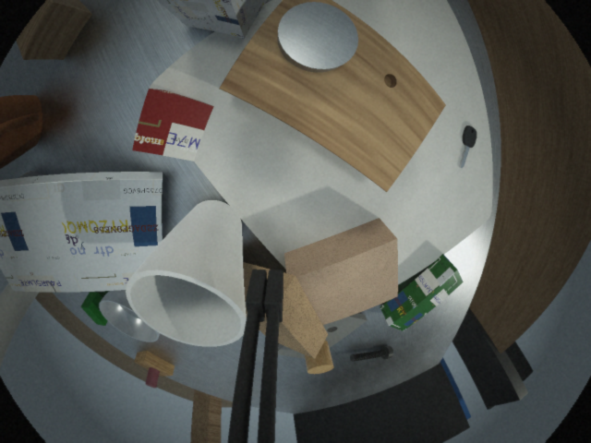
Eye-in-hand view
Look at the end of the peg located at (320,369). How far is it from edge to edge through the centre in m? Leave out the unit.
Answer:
0.039
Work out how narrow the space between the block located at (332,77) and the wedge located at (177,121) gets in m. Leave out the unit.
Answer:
0.016
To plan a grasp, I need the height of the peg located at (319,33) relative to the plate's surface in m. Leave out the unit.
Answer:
0.010
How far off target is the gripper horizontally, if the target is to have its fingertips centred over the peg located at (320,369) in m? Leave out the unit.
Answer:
0.249
